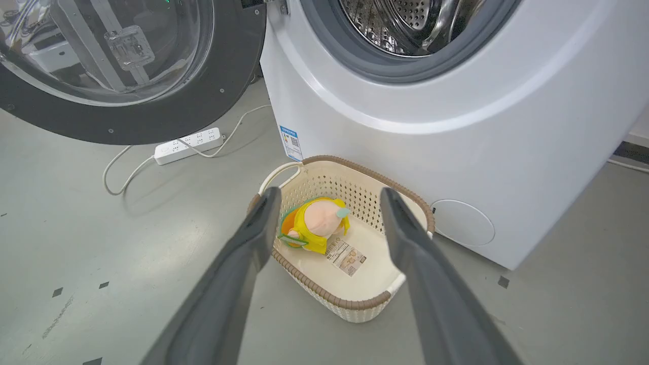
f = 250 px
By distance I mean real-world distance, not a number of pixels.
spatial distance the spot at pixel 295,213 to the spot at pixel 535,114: 422 mm
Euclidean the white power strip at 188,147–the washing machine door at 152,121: 468 mm
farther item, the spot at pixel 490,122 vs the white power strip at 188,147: the white power strip at 188,147
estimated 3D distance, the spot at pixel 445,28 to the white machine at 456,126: 431 mm
